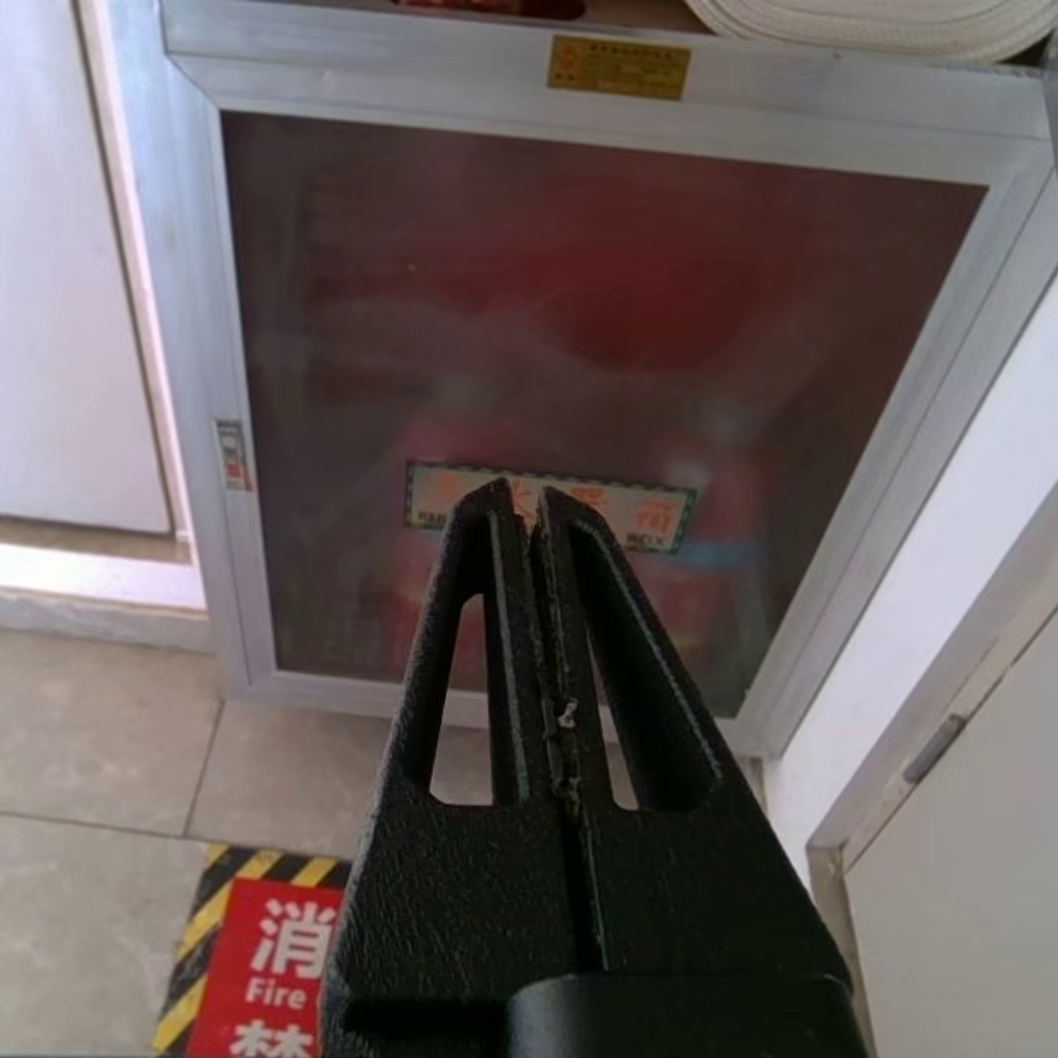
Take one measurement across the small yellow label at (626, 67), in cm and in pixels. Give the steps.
Real size ≈ 9.3 cm
Opposite edges: (550, 60), (686, 74)
Size in the image = sqrt((686 - 550)^2 + (74 - 60)^2) = 137 px
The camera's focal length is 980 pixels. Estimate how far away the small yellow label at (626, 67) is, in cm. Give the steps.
Depth = focal length * real size / size in the image = 980 * 9.3 / 137 = 66.5 cm
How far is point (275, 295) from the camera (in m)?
0.817
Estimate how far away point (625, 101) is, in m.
0.676
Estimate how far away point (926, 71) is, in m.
0.645
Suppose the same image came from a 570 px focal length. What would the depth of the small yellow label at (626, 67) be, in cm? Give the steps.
Depth = focal length * real size / size in the image = 570 * 9.3 / 137 = 38.7 cm
